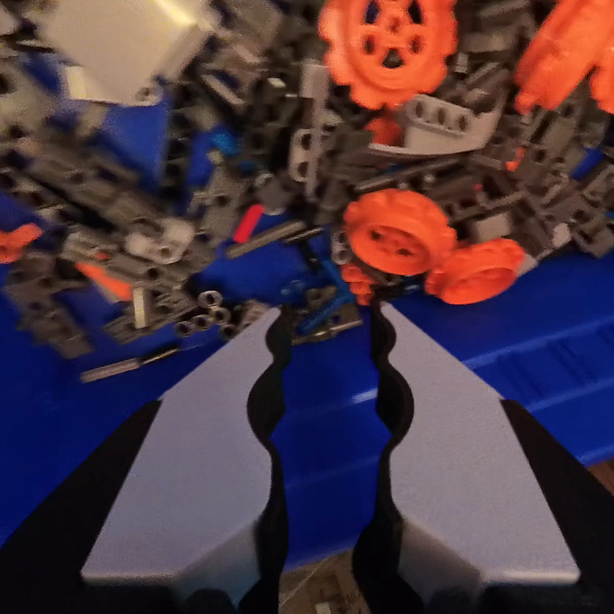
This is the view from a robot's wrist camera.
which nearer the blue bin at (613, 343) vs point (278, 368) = point (278, 368)
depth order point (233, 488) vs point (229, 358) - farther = point (229, 358)
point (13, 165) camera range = 0.14 metres
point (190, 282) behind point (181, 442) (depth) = 0.10 metres
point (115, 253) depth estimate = 0.15 metres
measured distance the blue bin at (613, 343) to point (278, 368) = 0.16 metres
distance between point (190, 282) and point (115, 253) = 0.03 metres
